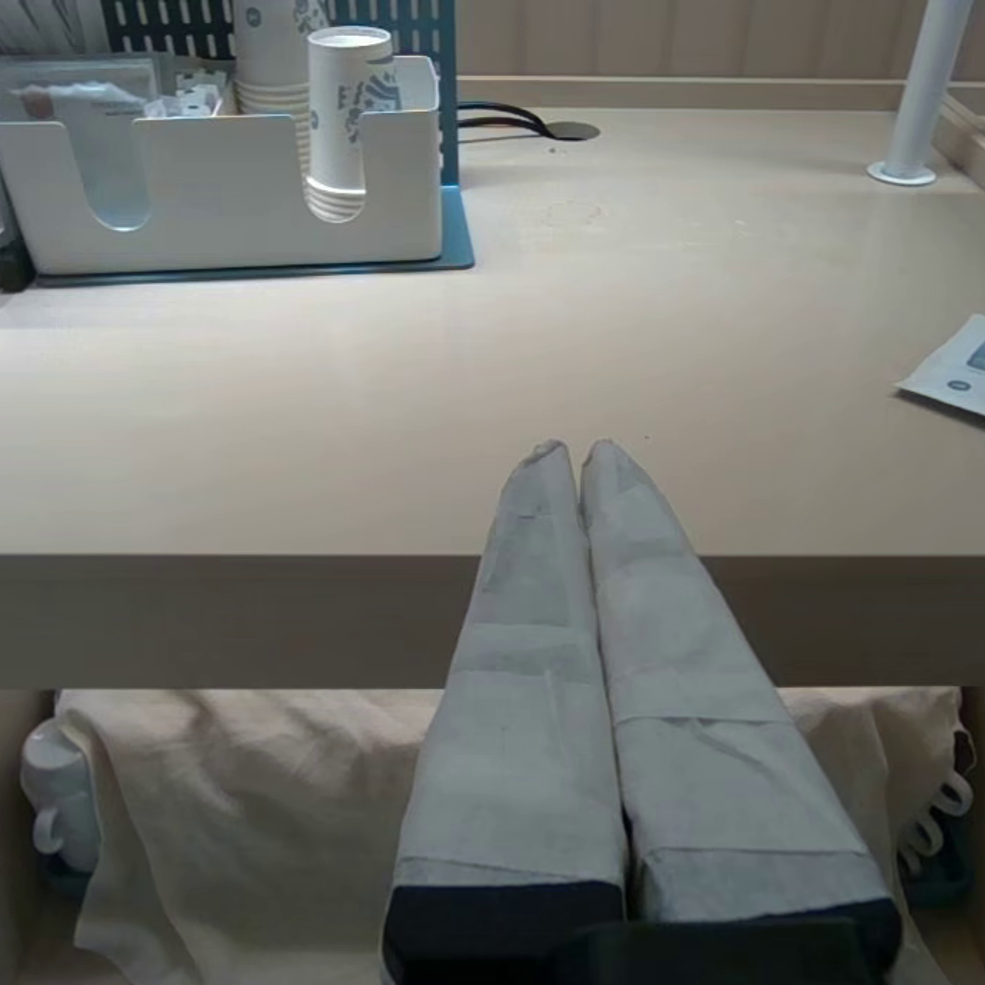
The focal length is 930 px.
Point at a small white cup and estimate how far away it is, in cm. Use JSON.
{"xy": [353, 52], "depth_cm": 56.9}
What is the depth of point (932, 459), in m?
0.477
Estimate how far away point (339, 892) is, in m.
0.768
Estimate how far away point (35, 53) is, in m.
0.591
